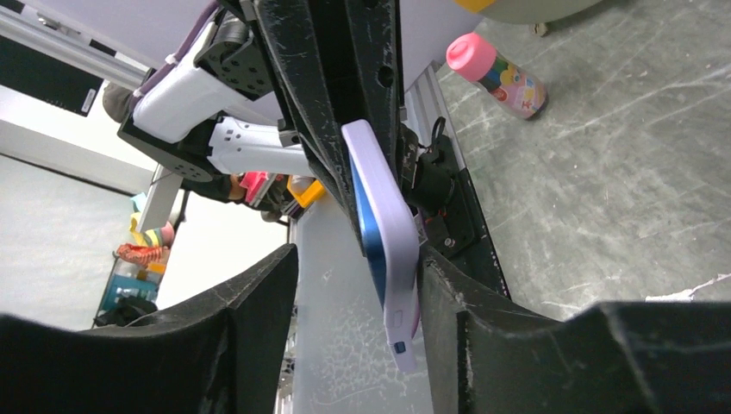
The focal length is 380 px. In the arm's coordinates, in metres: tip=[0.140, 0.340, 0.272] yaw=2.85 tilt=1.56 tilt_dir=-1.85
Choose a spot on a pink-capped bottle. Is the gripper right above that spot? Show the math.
Pink-capped bottle: pixel (476, 60)
Going straight down, the gripper lands at: (657, 364)
Offset right in the picture ~ 0.003 m
Offset up in the picture ~ 0.279 m
Picture right, in the arm's axes = (cos(yaw), sin(yaw)) = (cos(2.85), sin(2.85)) = (-0.958, 0.287)
Picture up, in the arm's axes = (-sin(yaw), cos(yaw)) = (-0.287, -0.958)
Move = offset right * picture right + offset up * picture up = 0.003 * (-0.958, 0.287) + 0.279 * (-0.287, -0.958) = (-0.083, -0.266) m
Goal = tip + move = (0.140, 0.340) + (-0.083, -0.266) = (0.057, 0.074) m
Distance to move = sqrt((-0.083)**2 + (-0.266)**2) = 0.279 m
Lined up (within 0.02 m)? 0.279 >= 0.02, so no
